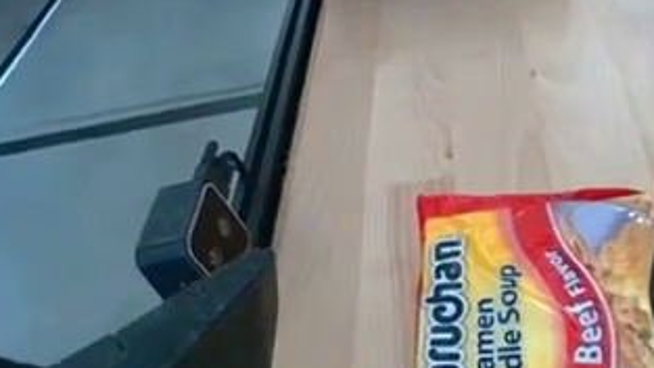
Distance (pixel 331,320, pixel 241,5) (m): 2.09
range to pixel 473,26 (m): 0.44
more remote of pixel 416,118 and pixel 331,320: pixel 416,118
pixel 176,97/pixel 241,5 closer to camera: pixel 176,97
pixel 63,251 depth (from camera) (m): 1.64
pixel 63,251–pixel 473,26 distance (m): 1.42
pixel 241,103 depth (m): 1.88
